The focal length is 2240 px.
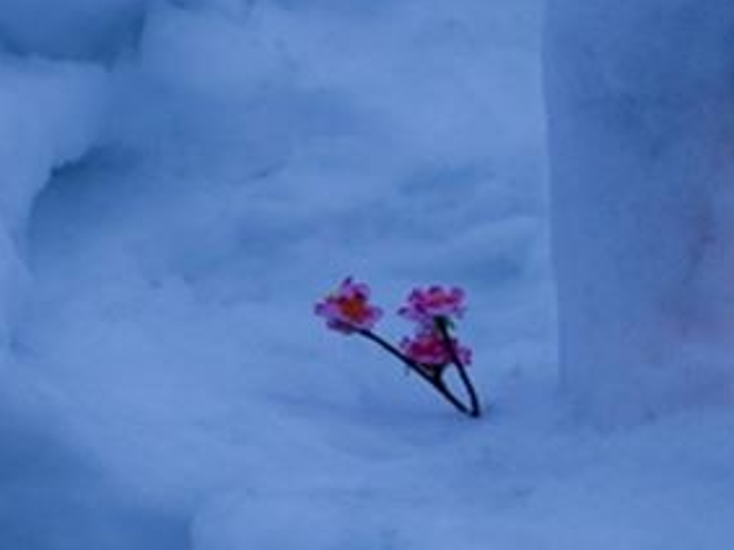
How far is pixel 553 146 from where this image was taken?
370 centimetres

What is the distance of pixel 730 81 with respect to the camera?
3408 mm

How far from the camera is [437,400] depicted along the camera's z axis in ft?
13.2

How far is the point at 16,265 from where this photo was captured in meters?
3.98

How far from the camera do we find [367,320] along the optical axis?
12.9ft

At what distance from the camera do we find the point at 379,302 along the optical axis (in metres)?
4.29

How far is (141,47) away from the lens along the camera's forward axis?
484 centimetres

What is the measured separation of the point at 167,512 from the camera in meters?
3.46

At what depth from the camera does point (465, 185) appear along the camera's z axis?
4.63 m
